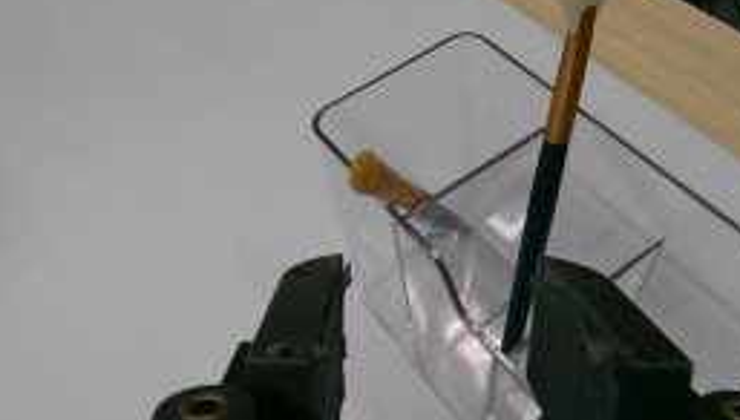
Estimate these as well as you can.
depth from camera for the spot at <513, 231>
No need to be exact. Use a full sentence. The camera's distance to the spot at <513, 231> comes out to 0.20 meters.
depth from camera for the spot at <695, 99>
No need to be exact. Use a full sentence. The camera's distance to the spot at <695, 99> comes out to 0.34 meters.
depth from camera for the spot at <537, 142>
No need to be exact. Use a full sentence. The camera's distance to the spot at <537, 142> comes out to 0.18 meters.
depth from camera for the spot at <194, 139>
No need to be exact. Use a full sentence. The camera's distance to the spot at <194, 139> comes out to 0.33 meters.
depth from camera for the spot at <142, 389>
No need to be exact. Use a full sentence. The camera's distance to the spot at <142, 389> comes out to 0.25 meters.
